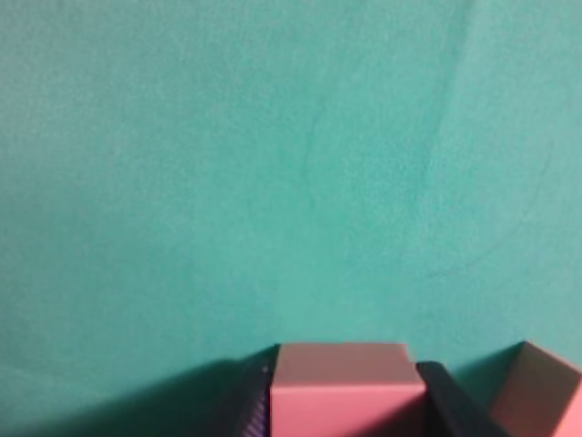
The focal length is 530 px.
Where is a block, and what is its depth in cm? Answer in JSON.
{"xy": [347, 399], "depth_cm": 10.3}
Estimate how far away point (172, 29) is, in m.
0.13
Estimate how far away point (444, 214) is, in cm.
13.4
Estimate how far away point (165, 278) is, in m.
0.13
